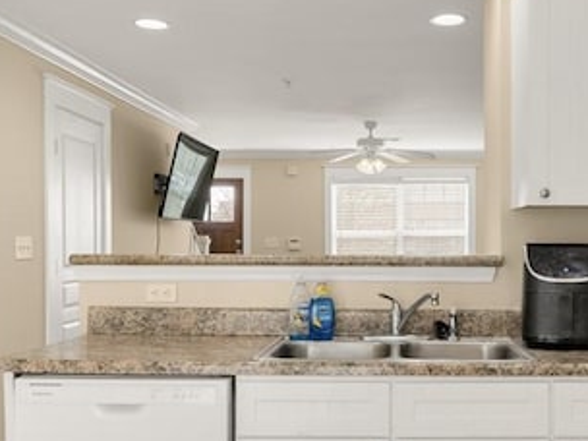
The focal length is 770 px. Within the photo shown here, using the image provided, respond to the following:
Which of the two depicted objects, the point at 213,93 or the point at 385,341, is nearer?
the point at 385,341

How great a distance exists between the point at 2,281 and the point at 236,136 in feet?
12.4

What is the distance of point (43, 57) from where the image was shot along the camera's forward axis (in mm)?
4576

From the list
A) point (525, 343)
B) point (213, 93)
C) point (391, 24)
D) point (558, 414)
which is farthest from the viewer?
point (213, 93)

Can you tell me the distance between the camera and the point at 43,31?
424cm

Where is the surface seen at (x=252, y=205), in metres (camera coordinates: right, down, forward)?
(-0.45, -0.15, 8.58)

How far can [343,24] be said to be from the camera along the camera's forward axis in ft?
13.0

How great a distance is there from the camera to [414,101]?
19.0 feet

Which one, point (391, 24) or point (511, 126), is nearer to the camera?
point (511, 126)

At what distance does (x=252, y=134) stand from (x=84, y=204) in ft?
8.45

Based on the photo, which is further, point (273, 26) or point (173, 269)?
point (273, 26)

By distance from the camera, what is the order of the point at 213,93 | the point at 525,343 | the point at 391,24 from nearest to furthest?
the point at 525,343 → the point at 391,24 → the point at 213,93

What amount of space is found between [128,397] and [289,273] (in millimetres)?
870

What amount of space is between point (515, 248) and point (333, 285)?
0.67m

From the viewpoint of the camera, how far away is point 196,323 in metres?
2.79

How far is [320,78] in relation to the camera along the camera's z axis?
5.12m

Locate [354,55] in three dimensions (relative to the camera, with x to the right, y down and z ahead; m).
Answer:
(0.36, -0.95, 4.53)

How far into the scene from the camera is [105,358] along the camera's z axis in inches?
84.3

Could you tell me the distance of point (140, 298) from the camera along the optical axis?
284 cm

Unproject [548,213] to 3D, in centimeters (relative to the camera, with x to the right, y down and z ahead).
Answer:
(91, -2, 268)

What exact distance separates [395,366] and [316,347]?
0.61 metres

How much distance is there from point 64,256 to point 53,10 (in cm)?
157

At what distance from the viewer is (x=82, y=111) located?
5133mm
